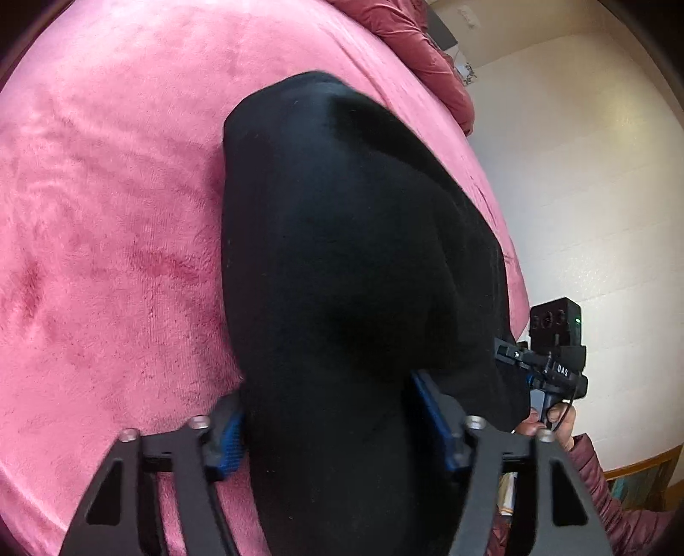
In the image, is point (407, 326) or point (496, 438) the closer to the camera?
point (496, 438)

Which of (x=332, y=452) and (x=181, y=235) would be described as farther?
(x=181, y=235)

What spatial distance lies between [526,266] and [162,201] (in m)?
1.762

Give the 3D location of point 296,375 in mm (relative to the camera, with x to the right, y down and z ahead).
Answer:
(-13, 25, 82)

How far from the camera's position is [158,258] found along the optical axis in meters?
0.093

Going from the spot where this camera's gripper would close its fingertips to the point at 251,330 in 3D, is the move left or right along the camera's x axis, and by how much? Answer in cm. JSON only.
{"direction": "left", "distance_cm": 2.9}

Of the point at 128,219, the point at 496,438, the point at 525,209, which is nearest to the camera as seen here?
the point at 496,438

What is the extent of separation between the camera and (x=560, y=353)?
217 millimetres

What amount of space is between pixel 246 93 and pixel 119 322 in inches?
6.61

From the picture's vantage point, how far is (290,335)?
83mm

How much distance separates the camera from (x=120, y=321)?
79mm

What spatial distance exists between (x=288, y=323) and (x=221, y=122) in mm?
131

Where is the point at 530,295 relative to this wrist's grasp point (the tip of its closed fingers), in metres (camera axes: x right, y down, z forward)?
(1.188, -0.049, 1.160)

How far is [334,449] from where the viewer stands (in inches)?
3.22

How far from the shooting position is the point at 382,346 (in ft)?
0.321

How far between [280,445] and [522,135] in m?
2.182

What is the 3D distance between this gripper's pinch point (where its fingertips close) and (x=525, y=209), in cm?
180.0

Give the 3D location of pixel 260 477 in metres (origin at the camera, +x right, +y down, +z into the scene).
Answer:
(-0.029, 0.070, 0.082)

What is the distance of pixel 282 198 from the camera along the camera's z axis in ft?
0.278

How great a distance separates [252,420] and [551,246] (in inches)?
69.94

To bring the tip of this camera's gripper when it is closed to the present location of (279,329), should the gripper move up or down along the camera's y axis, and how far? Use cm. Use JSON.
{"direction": "up", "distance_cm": 2.5}

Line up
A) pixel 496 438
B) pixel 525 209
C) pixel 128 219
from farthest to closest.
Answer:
pixel 525 209 > pixel 128 219 > pixel 496 438

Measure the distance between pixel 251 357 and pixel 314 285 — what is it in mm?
33

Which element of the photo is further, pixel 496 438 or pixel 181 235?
pixel 181 235

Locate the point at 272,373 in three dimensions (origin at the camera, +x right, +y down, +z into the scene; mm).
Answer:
(-21, 24, 82)

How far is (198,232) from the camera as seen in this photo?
4.27 inches

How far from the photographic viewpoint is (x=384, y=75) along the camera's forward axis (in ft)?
1.264
